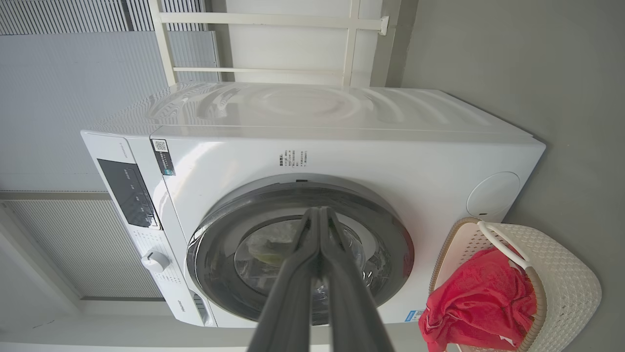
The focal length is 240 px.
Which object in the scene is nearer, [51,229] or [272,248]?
[272,248]

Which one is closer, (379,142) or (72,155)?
(379,142)

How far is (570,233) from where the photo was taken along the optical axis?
0.354 meters

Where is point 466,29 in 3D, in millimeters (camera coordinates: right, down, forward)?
(403, -381, 605)

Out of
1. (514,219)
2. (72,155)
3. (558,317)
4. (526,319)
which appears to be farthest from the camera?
(72,155)

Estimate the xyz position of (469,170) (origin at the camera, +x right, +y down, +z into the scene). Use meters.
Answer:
(0.270, -0.008, 0.404)

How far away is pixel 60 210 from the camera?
3.959 feet

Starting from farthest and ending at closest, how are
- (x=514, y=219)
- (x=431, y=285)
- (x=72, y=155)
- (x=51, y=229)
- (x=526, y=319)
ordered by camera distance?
(x=51, y=229) → (x=72, y=155) → (x=431, y=285) → (x=514, y=219) → (x=526, y=319)

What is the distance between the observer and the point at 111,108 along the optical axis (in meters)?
0.986

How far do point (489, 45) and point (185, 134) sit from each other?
665 mm

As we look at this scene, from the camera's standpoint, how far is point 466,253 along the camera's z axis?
0.493 m

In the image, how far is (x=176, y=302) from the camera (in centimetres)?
58.9

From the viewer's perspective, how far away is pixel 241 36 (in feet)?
3.019

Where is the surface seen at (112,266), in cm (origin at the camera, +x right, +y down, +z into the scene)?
(-126.4, 57.6, 147.2)

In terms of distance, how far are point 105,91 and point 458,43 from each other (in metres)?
1.281

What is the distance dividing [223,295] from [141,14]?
97.9cm

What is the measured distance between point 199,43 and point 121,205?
714mm

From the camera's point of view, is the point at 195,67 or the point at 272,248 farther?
the point at 195,67

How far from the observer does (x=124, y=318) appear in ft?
5.167

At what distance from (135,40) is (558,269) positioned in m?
1.293

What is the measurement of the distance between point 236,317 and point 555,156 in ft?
2.572

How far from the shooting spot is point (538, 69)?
1.352 feet

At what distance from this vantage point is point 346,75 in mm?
1000
